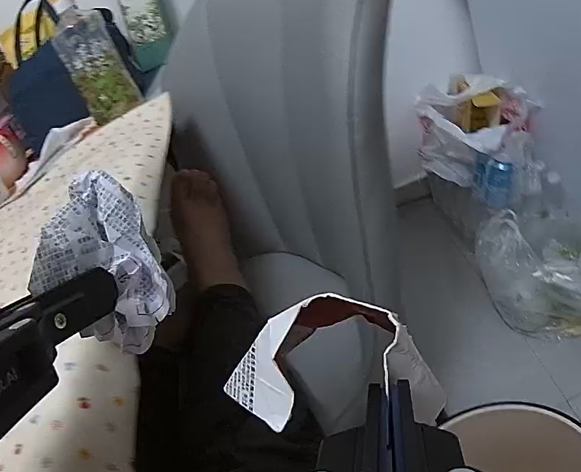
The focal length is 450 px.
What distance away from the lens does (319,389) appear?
1.677 ft

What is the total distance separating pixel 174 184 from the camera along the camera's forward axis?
2.271 ft

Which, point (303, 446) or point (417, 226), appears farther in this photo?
point (417, 226)

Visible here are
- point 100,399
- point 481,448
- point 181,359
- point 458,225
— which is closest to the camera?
point 100,399

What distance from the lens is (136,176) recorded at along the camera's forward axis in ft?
1.46

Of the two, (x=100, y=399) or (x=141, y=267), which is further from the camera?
(x=100, y=399)

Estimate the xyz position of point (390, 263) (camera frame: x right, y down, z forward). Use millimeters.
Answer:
(96, 26, 422)

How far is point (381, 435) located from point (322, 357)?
46.7 cm

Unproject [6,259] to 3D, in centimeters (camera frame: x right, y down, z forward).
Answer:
(-33.5, 1.7, 44.6)

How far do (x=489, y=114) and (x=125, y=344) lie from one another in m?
1.05

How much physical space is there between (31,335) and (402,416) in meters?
0.10

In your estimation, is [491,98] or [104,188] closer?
[104,188]

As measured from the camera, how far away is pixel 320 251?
67.0 cm

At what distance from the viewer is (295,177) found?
0.62 meters

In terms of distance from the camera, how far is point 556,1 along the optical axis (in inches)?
26.77

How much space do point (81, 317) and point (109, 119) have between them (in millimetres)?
601

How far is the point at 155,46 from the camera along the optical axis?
0.93 m

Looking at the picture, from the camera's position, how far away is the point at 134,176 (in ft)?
1.46

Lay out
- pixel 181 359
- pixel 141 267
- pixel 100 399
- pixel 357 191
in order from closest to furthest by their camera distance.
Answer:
pixel 141 267
pixel 100 399
pixel 357 191
pixel 181 359

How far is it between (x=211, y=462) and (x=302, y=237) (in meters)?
0.40

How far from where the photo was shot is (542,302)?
32.29 inches

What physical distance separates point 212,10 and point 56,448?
0.60 m

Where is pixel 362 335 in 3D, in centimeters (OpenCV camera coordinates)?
(8.4, 11.7, 52.0)
